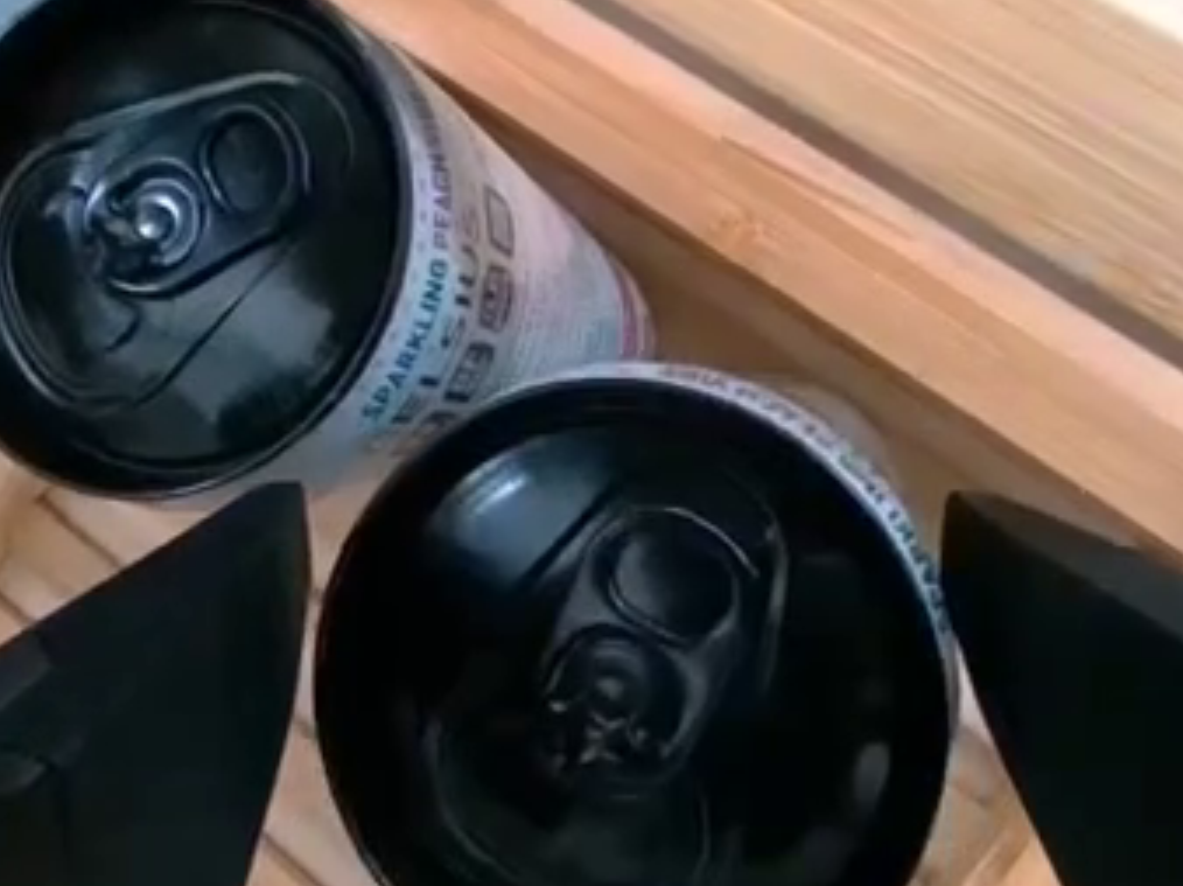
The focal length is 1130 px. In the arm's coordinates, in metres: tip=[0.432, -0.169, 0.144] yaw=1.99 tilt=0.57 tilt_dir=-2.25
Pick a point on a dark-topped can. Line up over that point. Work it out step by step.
Dark-topped can: pixel (638, 691)
Where the gripper would land: (656, 525)
Offset right in the image: about 0.001 m
Offset up in the image: about -0.012 m
Image right, in the arm's axes = (cos(yaw), sin(yaw)) = (cos(1.99), sin(1.99)) = (-0.407, 0.913)
Image up, in the arm's axes = (-sin(yaw), cos(yaw)) = (-0.913, -0.407)
Move = offset right * image right + offset up * image up = 0.001 * (-0.407, 0.913) + (-0.012) * (-0.913, -0.407) = (0.011, 0.006) m
Target = tip + move = (0.432, -0.169) + (0.011, 0.006) = (0.443, -0.163) m
Length of the move = sqrt(0.011^2 + 0.006^2) = 0.013 m
Lined up already (within 0.02 m)? 0.013 < 0.02, so yes
